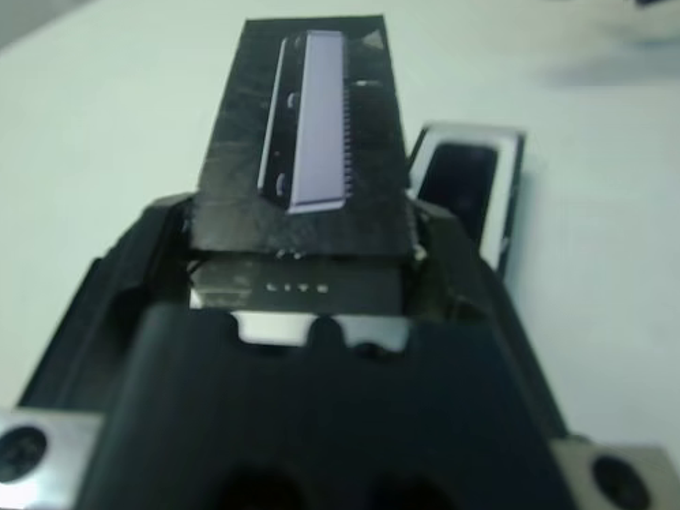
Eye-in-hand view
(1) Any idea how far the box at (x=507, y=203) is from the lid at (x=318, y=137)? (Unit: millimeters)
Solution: roughly 109 mm
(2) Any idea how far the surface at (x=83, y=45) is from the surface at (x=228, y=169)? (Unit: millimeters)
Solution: roughly 461 mm
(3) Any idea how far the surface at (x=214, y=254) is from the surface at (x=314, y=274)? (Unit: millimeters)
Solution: roughly 24 mm
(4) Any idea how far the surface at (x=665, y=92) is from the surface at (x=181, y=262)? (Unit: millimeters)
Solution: roughly 313 mm
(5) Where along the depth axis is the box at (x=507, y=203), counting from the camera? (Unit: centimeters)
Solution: roughly 18.5 cm
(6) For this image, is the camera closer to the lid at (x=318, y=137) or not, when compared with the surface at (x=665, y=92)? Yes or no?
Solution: yes
